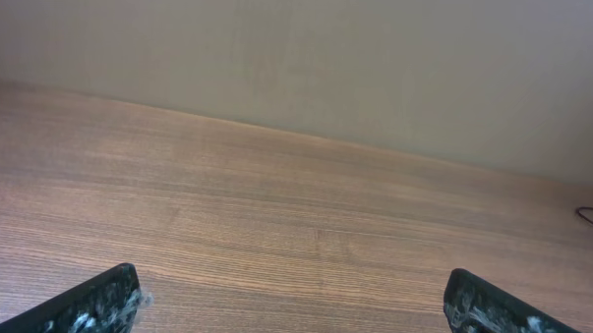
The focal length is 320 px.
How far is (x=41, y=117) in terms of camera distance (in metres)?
0.48

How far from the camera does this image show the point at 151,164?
434mm

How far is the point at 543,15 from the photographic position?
55.2cm

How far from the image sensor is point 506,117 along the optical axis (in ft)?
2.11

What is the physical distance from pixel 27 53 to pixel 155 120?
255 millimetres

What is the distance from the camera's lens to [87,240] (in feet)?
0.99

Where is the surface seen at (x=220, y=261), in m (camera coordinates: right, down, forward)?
(-0.075, 0.095, 0.315)

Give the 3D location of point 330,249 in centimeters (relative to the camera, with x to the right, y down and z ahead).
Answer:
(3.9, 9.5, 36.3)

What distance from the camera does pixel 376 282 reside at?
1.097 ft

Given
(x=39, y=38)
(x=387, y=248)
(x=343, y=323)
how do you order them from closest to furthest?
(x=343, y=323) < (x=387, y=248) < (x=39, y=38)

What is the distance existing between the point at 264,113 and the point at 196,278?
39.2cm

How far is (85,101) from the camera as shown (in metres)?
0.56

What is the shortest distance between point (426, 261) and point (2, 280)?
412mm

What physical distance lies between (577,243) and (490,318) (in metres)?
0.58

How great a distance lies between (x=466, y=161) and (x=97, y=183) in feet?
2.25

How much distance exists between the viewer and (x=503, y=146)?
26.60 inches

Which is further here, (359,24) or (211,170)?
(359,24)

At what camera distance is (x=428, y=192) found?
0.54m

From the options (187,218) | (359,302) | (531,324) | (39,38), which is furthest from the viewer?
(39,38)

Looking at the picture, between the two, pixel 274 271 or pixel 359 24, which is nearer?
pixel 274 271

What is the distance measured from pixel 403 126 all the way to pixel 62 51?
644mm

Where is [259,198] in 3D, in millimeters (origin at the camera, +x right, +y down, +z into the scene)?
(-49, 43, 419)

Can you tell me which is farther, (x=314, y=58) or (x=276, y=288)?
(x=314, y=58)
